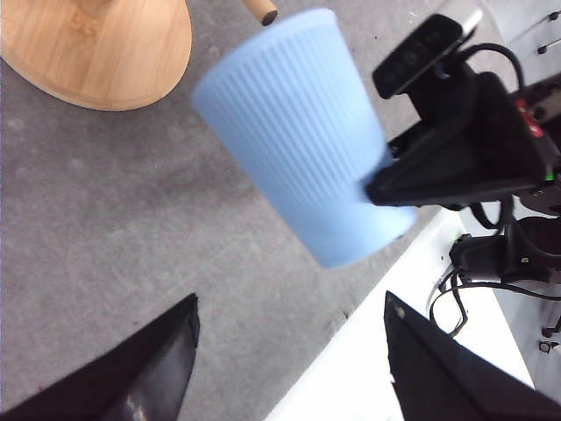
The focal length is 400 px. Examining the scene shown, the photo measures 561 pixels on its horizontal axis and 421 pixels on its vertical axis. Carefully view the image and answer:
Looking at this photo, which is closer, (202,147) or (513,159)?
(513,159)

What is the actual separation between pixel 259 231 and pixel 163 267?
0.097 metres

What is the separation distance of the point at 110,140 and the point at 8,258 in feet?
0.348

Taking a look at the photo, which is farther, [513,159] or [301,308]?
[301,308]

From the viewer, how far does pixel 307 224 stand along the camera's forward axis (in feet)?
0.673

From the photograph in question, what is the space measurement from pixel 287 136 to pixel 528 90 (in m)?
0.143

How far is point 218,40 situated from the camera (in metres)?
0.373

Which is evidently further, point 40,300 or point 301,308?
point 301,308

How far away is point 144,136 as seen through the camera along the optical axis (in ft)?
1.051

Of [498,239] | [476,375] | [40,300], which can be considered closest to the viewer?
[476,375]

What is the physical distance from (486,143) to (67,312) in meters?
0.280

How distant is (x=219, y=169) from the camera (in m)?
0.359

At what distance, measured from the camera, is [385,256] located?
48.4cm

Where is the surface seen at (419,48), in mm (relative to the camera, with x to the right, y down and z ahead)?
(71, -90, 223)

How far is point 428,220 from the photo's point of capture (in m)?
0.548

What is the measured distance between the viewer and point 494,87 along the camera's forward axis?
7.56 inches

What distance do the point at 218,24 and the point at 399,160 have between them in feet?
0.862

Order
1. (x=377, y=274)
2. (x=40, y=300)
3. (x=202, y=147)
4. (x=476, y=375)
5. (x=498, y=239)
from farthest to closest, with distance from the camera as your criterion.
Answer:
(x=498, y=239), (x=377, y=274), (x=202, y=147), (x=40, y=300), (x=476, y=375)

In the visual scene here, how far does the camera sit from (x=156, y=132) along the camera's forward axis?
0.327m

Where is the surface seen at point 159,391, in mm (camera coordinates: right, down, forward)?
(-31, 43, 94)

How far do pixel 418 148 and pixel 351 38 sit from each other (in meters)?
0.347

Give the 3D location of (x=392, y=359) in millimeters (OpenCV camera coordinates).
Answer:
(29, 43, 114)

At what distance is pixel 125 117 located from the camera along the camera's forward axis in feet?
1.027
